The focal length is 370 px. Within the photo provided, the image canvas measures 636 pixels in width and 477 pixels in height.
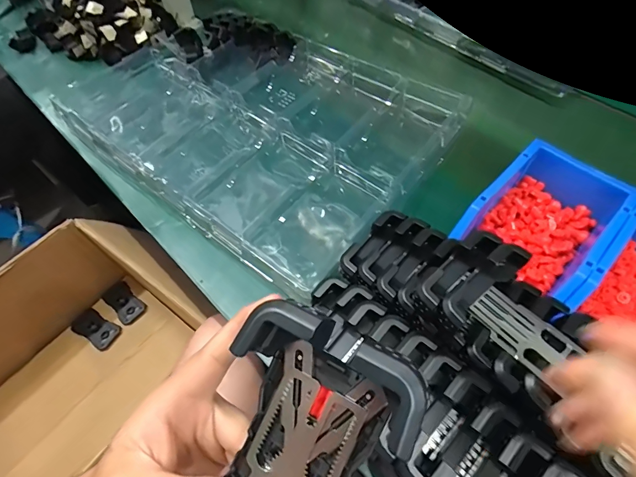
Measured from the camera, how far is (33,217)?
1.380 meters

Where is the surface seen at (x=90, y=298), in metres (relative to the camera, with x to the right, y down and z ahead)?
(-0.528, 0.140, 0.848)

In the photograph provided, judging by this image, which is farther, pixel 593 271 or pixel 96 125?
pixel 96 125

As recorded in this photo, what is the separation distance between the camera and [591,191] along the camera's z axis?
419 mm

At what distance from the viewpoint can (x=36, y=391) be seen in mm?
766

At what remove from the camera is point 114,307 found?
889mm

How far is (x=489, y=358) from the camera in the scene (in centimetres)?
29.6

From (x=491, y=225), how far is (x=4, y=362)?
97.5cm

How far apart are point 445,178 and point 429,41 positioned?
38.2cm

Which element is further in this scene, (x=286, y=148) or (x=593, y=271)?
(x=286, y=148)

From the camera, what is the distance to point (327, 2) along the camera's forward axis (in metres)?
0.879

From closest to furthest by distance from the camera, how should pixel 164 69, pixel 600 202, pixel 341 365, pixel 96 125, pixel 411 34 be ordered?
pixel 341 365 < pixel 600 202 < pixel 96 125 < pixel 164 69 < pixel 411 34

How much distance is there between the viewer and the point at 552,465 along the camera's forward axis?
0.254 m

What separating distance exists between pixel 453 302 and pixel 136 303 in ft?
2.614

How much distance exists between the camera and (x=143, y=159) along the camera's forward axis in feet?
1.699

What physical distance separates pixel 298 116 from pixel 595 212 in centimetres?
40.7

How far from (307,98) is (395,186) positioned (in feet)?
0.704

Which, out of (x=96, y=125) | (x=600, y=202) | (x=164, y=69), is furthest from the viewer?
(x=164, y=69)

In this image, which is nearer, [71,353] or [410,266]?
[410,266]

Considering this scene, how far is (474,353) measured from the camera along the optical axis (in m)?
0.300

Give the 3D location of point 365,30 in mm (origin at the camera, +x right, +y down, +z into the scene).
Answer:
(110, -481, 844)

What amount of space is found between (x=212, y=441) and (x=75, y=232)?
0.679 meters

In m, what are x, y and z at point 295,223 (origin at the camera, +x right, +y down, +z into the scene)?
(-0.029, -0.020, 0.475)
